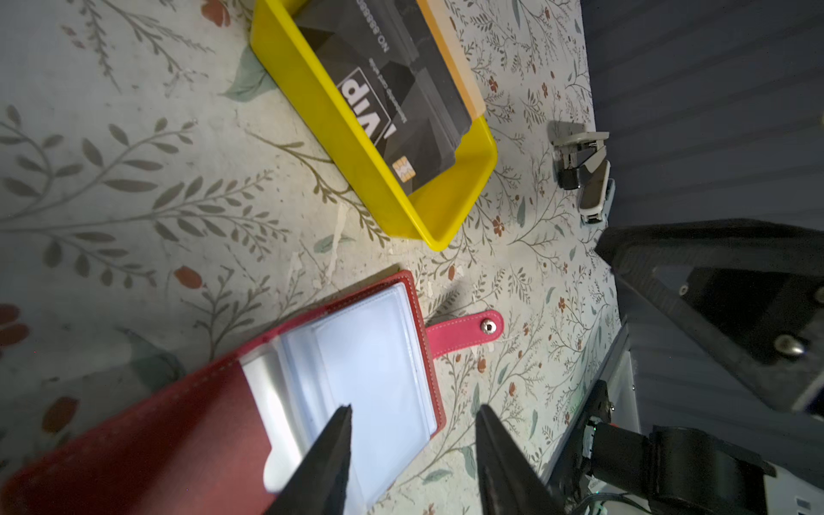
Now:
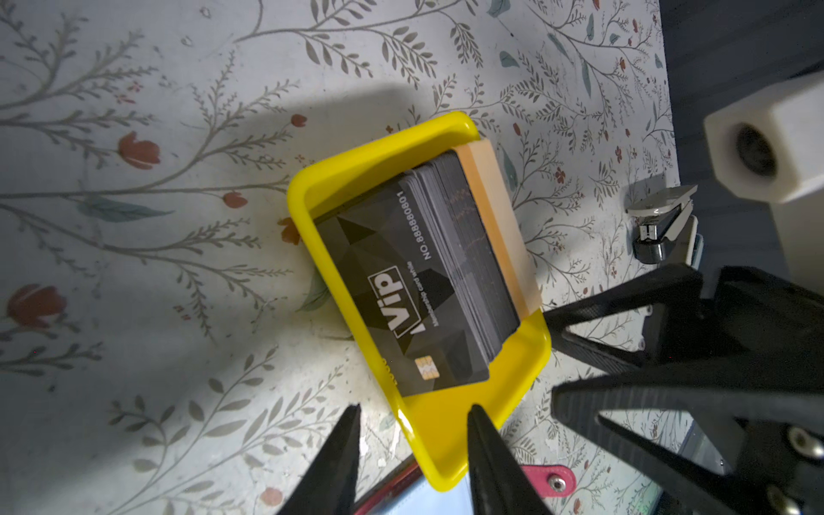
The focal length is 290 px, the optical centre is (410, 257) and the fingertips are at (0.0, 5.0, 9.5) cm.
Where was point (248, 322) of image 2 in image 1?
[161, 82]
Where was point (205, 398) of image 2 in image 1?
[104, 143]
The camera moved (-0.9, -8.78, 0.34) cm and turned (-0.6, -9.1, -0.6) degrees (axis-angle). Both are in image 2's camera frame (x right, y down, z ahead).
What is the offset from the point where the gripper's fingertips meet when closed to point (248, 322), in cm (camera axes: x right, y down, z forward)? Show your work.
Match in image 1: (161, 82)
Lens distortion: small
Without the rotation = (161, 82) rotated by (0.6, 9.1, 0.6) degrees = (232, 95)
Disparity in y = 95 − 322 = -227 px
Pixels from centre = 95 − 257 = -162 px
Depth = (focal length × move down − pixels from centre × move ahead) / disparity = (290 × (-8.78) − (-162) × 0.34) / (-227) = (-2546.2 − (-55.08)) / (-227) = -2491.12 / (-227) = 11.0 cm
Right of the camera ≈ -6.2 cm
Down from the camera ≈ 2.3 cm
From the fingertips = (right, down, depth) − fingertips = (-6.2, 2.3, 11.0) − (0.0, 5.0, 9.5) = (-6.2, -2.7, 1.5) cm
Between the fingers? no
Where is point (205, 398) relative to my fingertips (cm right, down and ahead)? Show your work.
Match in image 1: (104, 143)
Lens distortion: small
Without the rotation = (104, 143) rotated by (0.6, 9.1, 0.6) degrees = (188, 152)
Disparity in y = 152 − 398 = -246 px
Pixels from centre = 152 − 257 = -105 px
Depth = (focal length × move down − pixels from centre × move ahead) / disparity = (290 × (-8.78) − (-105) × 0.34) / (-246) = (-2546.2 − (-35.7)) / (-246) = -2510.5 / (-246) = 10.2 cm
Right of the camera ≈ -7.3 cm
Down from the camera ≈ 4.7 cm
From the fingertips = (right, down, depth) − fingertips = (-7.3, 4.7, 10.2) − (0.0, 5.0, 9.5) = (-7.3, -0.3, 0.7) cm
Between the fingers? no
